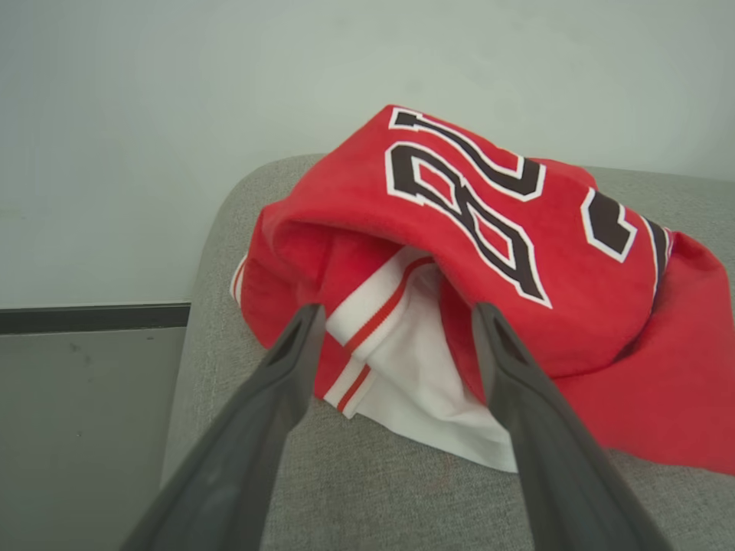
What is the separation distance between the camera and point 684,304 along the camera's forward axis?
127mm

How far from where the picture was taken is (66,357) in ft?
1.753

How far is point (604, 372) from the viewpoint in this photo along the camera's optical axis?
0.368 ft

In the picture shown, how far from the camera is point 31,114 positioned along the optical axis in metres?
0.370

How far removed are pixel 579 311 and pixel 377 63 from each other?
1.064 feet

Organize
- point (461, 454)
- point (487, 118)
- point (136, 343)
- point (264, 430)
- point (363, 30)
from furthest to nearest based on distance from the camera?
1. point (136, 343)
2. point (487, 118)
3. point (363, 30)
4. point (461, 454)
5. point (264, 430)

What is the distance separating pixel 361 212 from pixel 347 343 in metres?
0.044

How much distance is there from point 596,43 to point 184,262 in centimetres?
51.9

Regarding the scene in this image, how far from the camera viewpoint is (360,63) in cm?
35.6

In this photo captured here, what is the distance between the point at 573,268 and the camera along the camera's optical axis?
116 millimetres

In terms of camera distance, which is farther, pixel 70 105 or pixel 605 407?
pixel 70 105

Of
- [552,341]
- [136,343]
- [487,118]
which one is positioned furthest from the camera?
[136,343]

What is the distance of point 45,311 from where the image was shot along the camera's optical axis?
0.540 metres

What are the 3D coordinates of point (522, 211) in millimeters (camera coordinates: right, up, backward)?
(51, 21, -121)

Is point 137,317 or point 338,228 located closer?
point 338,228

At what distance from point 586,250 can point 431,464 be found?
102 mm

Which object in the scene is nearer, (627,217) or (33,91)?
(627,217)

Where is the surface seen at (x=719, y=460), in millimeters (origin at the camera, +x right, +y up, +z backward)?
(118, -62, -106)

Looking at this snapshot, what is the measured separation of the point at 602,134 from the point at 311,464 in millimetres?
457

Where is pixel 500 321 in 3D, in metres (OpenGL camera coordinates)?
(0.035, -0.012, -0.095)

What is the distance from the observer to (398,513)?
0.446ft

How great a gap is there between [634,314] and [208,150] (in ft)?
1.329

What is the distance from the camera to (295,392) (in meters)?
0.092
